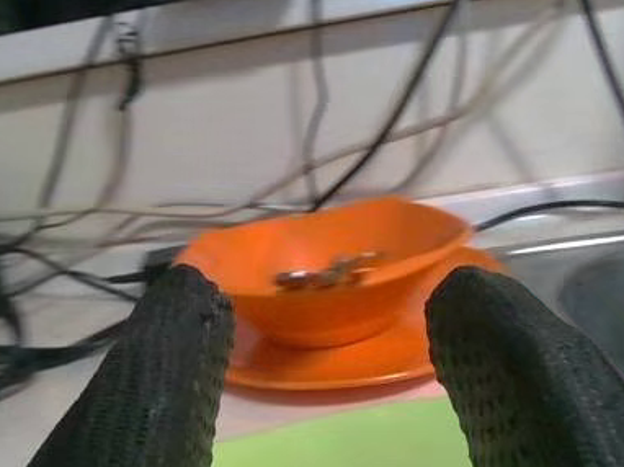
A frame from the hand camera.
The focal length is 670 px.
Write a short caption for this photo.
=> Gripper facing an orange bowl
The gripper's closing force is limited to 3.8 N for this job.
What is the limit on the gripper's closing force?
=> 3.8 N
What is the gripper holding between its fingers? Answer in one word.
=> Nothing
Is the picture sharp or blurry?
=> The picture is rather blurry, especially in the background.
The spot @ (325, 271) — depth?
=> 13.6 in.
